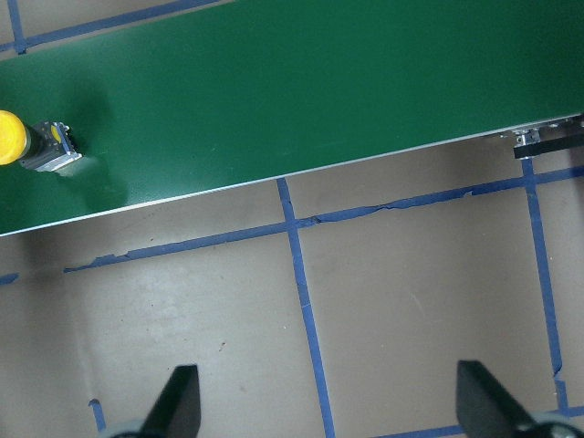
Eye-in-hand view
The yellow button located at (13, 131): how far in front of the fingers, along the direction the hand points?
~16.0 cm
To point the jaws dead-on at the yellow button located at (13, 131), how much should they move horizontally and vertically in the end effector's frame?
left 21.7 cm, up 10.4 cm
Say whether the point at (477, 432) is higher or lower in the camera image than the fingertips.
lower
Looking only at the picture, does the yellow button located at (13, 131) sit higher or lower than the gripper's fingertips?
higher
